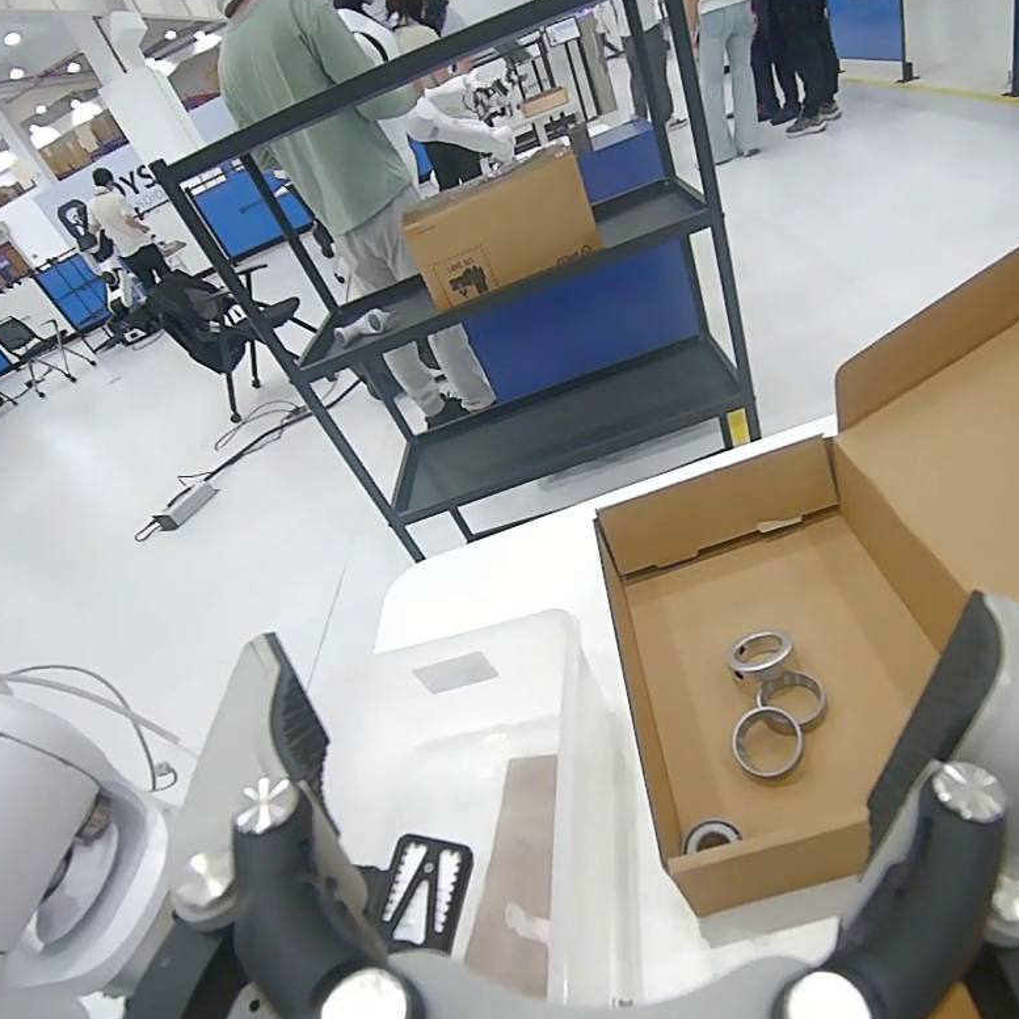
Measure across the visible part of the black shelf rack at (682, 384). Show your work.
Real span: about 75.1 cm
Edge pixels: (409, 53), (588, 461)
Apparent span = sqrt((588 - 409)^2 + (461 - 53)^2) = 446 px
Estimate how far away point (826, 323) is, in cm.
227.9
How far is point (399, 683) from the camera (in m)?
0.493
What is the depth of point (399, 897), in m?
0.422
